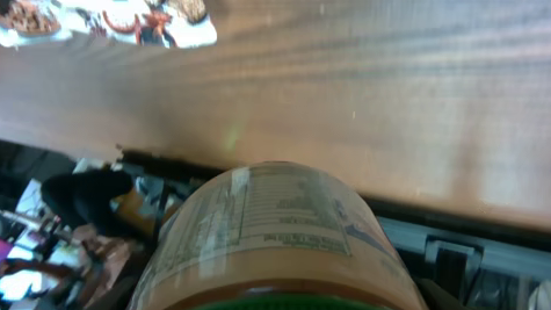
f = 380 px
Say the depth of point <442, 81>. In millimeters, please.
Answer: 194 mm
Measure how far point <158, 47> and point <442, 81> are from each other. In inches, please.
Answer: 7.3 in
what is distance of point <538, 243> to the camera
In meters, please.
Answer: 0.294 m
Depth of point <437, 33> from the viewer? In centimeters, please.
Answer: 17.1 cm
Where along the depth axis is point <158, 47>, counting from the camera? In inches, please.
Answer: 10.4 in
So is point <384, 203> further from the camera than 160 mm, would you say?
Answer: yes
